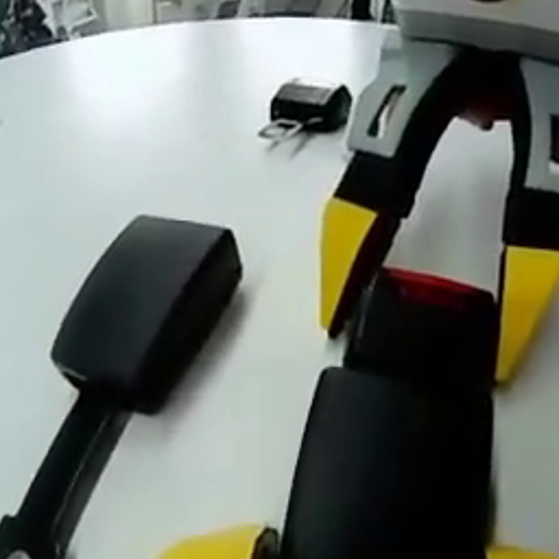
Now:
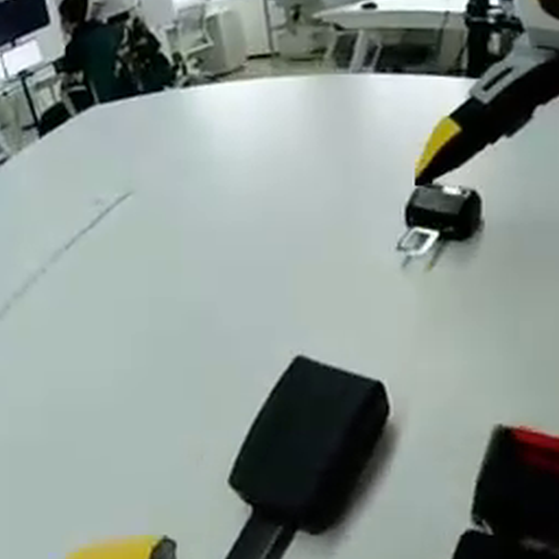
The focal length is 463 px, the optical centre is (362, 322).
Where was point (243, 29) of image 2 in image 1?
[129, 1]
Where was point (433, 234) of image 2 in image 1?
[298, 125]
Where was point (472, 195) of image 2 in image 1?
[341, 89]
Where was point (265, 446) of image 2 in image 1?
[93, 311]
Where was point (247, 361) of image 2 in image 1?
[91, 248]
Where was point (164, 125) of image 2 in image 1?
[39, 73]
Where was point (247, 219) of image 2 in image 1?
[107, 131]
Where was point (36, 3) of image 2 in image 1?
out of view
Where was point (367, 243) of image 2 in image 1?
[228, 139]
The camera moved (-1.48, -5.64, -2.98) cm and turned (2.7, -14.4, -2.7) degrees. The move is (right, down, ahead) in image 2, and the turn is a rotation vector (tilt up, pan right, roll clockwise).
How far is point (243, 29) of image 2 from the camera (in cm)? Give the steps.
Match in image 1: (129, 1)
Lens distortion: too large to triangulate
Estimated depth ≈ 377.1 cm
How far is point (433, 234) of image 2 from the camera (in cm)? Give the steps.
Match in image 1: (298, 125)
Lens distortion: too large to triangulate
Estimated depth ≈ 33.5 cm
